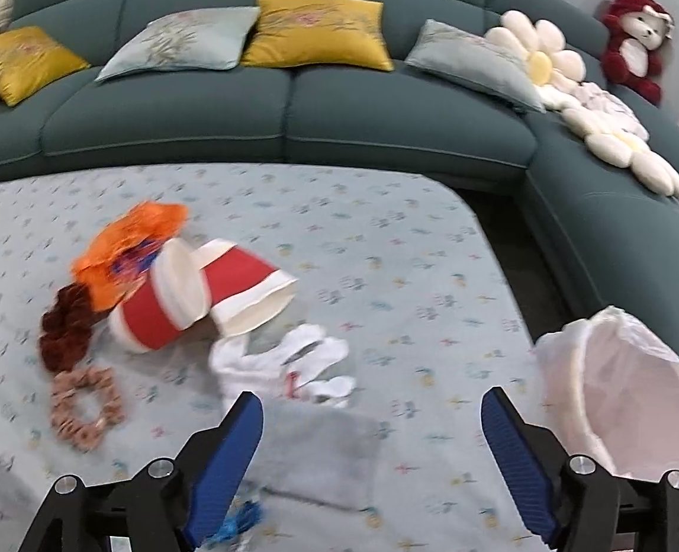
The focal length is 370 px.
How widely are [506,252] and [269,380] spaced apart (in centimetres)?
106.7

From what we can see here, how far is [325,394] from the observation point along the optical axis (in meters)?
0.279

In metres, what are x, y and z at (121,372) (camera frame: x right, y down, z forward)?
(-0.193, 0.080, 0.271)

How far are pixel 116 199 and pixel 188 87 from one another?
0.519 meters

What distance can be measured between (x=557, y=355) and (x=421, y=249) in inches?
7.80

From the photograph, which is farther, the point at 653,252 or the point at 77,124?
the point at 77,124

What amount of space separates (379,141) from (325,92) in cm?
18.8

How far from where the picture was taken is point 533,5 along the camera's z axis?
1.072 m

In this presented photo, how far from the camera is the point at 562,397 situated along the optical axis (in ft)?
0.946

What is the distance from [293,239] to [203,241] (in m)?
0.102

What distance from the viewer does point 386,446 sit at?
263 millimetres

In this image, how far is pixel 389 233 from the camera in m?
0.429

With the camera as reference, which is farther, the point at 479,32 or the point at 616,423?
the point at 479,32

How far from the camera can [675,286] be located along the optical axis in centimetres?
53.0

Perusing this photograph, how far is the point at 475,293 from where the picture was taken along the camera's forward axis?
1.257 ft

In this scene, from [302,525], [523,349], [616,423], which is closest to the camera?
[302,525]

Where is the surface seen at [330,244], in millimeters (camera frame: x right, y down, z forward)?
(-11, -34, 403)

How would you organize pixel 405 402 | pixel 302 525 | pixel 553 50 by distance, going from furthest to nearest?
pixel 553 50
pixel 405 402
pixel 302 525

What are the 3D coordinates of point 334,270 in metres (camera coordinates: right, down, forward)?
(-0.006, -0.006, 0.379)

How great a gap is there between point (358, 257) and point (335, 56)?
77.8 cm

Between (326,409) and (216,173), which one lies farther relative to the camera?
(216,173)

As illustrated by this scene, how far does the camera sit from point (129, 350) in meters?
0.286

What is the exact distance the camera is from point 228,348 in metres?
0.280
